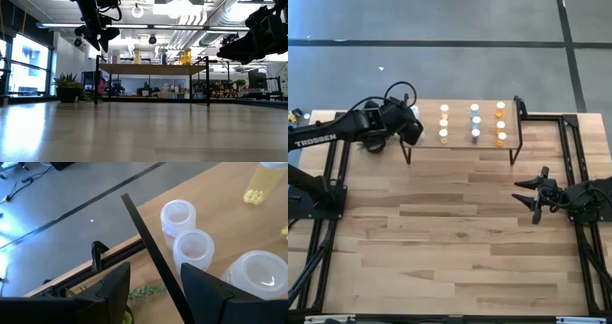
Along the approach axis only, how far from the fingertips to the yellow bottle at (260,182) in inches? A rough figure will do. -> 3
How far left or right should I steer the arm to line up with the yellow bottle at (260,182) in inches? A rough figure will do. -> right: 4
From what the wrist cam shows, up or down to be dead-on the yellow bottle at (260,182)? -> up
